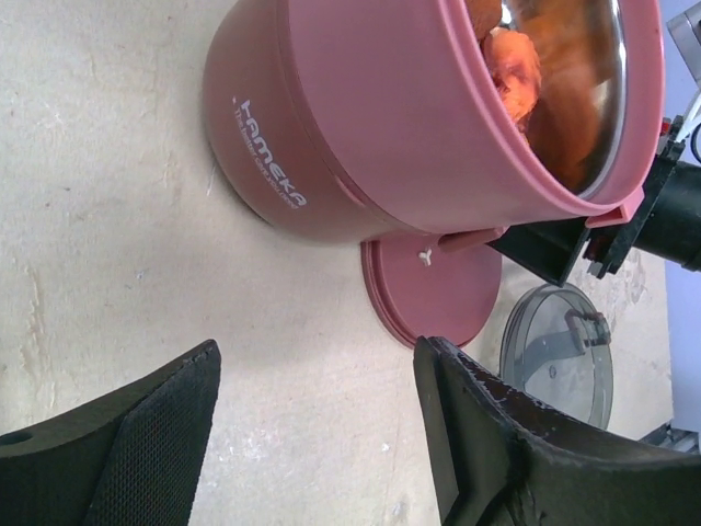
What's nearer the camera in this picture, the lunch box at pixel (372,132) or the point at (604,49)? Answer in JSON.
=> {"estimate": "lunch box at pixel (372,132)"}
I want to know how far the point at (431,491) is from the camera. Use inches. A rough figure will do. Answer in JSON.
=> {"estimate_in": 13}
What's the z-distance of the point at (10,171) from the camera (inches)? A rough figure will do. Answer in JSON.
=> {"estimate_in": 7}
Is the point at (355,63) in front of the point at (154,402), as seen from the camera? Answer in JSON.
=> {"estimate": false}
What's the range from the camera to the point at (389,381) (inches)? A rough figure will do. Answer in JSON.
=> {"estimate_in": 12}
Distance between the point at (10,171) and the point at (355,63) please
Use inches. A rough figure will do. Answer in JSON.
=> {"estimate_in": 6}
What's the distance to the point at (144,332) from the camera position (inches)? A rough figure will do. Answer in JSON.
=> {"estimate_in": 9}
